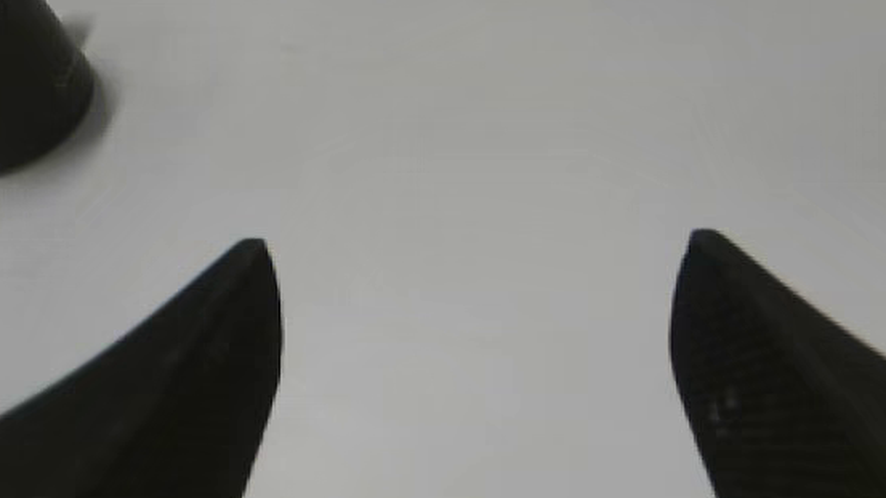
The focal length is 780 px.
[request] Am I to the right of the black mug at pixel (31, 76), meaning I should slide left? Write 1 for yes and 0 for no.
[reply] 1
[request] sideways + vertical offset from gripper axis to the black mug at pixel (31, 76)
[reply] left: 0.208 m and down: 0.057 m
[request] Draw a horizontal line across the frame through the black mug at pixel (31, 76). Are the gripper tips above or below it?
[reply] below
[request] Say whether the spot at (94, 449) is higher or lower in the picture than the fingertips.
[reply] lower
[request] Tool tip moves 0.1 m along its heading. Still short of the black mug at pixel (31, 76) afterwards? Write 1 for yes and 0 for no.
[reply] 1
